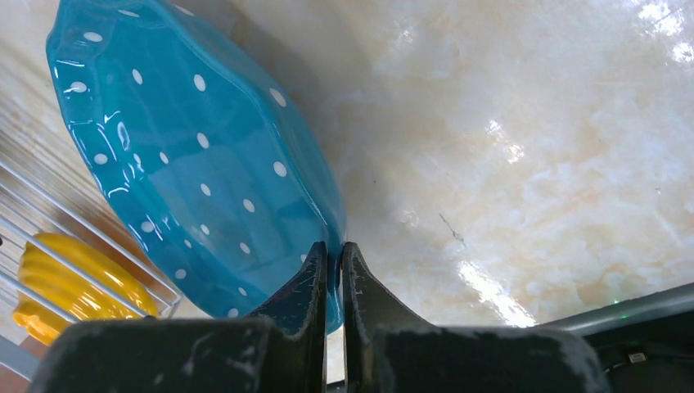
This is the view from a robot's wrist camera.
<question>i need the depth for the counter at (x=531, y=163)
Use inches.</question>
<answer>Roughly 6.4 inches from the viewpoint.</answer>
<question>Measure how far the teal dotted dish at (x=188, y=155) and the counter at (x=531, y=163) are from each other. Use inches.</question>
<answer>About 6.9 inches, straight-line.</answer>
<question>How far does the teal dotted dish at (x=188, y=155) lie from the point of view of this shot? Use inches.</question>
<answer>Roughly 7.7 inches from the viewpoint.</answer>
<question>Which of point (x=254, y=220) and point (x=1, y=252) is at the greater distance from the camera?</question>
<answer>That's point (x=1, y=252).</answer>
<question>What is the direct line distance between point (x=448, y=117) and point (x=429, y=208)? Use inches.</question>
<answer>The distance is about 2.1 inches.</answer>
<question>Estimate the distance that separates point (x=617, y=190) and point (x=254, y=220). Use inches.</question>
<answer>It's about 7.0 inches.</answer>
